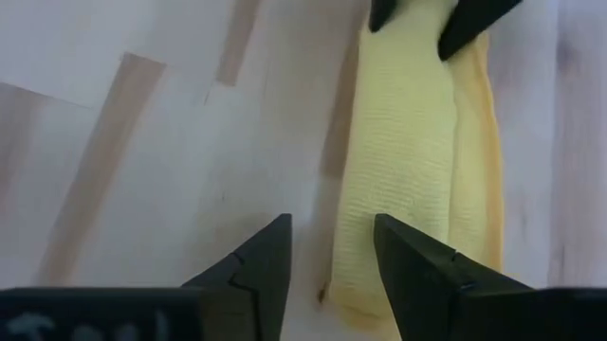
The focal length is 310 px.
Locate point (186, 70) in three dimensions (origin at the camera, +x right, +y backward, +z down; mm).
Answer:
(-49, -127, -42)

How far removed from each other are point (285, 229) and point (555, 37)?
0.727ft

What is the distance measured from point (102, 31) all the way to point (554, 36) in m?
0.253

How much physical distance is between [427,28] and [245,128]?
0.105 meters

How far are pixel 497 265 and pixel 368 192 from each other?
0.265 ft

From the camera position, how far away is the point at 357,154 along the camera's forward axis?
0.427 ft

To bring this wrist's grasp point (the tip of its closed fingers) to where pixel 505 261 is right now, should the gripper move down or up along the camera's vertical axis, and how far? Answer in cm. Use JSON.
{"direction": "down", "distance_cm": 2.7}

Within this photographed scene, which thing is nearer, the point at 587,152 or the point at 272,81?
the point at 272,81

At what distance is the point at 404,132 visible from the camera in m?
0.134

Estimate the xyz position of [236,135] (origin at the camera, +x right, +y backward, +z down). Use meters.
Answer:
(-0.028, -0.128, -0.015)

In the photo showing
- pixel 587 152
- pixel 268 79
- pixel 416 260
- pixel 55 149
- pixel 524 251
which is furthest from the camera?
pixel 587 152

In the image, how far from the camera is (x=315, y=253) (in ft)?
0.423

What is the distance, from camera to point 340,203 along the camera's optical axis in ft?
0.415

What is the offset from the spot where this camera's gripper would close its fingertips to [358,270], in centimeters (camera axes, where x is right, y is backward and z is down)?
(1.0, -1.0, 2.0)

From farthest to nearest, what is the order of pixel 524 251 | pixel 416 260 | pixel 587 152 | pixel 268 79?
pixel 587 152 > pixel 524 251 > pixel 268 79 > pixel 416 260

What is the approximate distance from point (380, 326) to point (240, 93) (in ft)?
0.374

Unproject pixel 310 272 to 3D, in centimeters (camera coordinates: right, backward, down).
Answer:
(0.3, -12.7, 4.2)

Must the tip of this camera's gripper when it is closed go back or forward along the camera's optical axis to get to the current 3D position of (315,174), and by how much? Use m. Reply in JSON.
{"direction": "forward", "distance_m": 0.026}

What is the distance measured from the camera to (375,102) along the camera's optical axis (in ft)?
0.447

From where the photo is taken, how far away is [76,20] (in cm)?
11.8

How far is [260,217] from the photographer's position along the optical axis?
12.5 centimetres

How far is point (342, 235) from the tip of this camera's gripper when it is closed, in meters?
0.016

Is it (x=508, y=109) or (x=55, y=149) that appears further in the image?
(x=508, y=109)

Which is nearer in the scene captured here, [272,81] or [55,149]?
[55,149]

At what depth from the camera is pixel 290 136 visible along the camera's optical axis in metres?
0.134

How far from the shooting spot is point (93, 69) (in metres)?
0.117

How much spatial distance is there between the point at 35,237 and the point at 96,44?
2.94 inches
